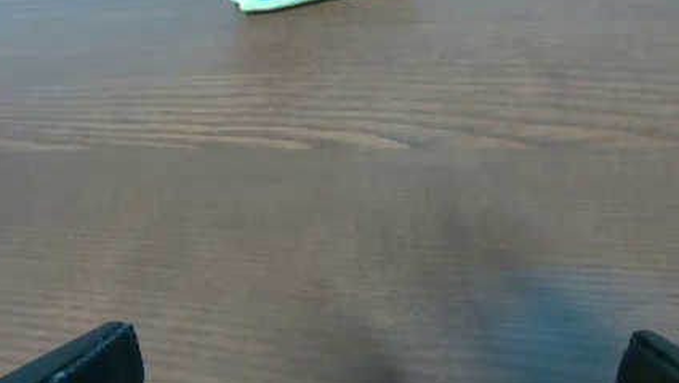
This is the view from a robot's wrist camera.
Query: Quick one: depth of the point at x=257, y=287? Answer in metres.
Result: Depth: 0.269 metres.
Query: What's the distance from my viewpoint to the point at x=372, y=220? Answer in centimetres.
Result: It's roughly 28.5 centimetres from the lens.
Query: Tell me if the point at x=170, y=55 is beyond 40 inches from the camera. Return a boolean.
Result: False
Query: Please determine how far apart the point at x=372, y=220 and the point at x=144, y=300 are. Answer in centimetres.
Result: I get 12.4 centimetres.
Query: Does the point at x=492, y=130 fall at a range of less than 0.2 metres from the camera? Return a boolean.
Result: False
